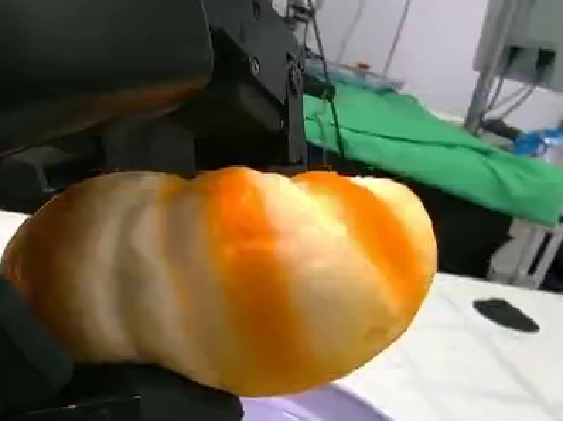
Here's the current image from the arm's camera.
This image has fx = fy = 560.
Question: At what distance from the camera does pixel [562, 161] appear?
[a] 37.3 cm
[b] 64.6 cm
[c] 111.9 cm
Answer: c

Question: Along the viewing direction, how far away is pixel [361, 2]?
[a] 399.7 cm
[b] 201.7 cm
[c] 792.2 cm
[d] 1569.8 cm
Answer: b

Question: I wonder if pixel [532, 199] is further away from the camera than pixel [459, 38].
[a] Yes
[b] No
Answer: b

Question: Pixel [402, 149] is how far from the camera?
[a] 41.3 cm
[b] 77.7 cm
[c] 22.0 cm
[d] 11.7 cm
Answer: b

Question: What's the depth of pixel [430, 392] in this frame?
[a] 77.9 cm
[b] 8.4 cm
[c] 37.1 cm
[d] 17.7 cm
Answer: c

